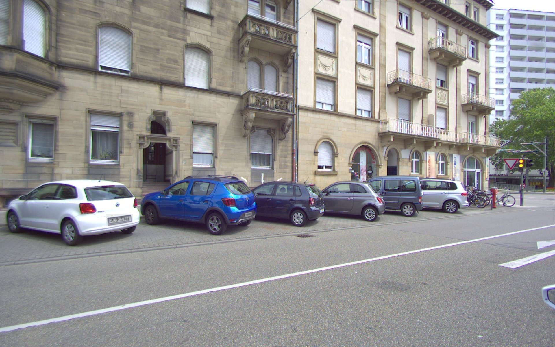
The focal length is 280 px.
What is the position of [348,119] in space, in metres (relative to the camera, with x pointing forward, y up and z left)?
(19.01, 3.58, -4.62)

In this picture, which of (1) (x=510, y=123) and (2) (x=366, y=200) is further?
(1) (x=510, y=123)

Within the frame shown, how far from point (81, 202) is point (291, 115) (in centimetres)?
1205

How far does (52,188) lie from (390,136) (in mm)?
18849

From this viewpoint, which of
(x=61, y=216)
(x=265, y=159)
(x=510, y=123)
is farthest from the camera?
(x=510, y=123)

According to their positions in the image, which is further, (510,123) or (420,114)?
(510,123)

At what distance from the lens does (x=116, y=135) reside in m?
12.5

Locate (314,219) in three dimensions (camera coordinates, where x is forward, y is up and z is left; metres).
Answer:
(10.67, -1.59, -1.31)

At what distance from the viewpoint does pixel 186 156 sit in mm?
13646

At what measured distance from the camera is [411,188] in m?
12.7

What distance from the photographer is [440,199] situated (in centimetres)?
1441

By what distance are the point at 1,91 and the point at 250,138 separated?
32.7 feet

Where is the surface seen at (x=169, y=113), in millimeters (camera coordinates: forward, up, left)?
(13268, 2785, 5130)

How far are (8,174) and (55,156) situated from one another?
1534mm

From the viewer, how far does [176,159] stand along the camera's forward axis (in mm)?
13443

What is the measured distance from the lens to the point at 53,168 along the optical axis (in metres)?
11.1

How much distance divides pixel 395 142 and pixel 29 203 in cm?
2098

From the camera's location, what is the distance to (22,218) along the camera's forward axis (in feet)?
24.2

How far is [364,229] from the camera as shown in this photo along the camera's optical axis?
9262 mm

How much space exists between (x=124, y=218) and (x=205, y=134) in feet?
25.1

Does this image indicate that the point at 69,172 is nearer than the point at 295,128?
Yes

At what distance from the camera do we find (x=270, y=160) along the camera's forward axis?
16.2m

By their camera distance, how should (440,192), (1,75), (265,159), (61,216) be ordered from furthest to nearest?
(265,159), (440,192), (1,75), (61,216)
